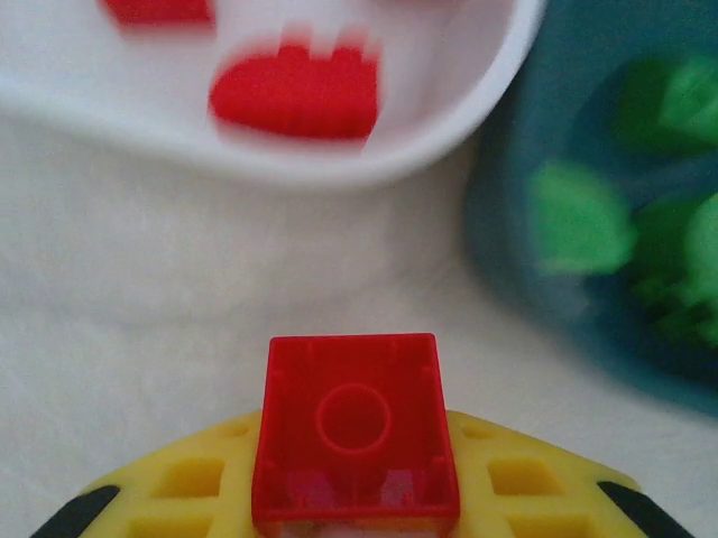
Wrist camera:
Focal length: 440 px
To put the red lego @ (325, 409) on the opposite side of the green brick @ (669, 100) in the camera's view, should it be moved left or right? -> right
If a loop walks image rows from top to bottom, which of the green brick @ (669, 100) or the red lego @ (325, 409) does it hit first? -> the green brick
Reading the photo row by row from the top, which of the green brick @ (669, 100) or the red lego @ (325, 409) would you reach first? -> the green brick
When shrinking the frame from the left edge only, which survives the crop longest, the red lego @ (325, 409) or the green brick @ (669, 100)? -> the green brick
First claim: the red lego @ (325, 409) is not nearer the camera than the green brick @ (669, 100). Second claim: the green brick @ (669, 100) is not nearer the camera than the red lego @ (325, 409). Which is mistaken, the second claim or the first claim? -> the first claim
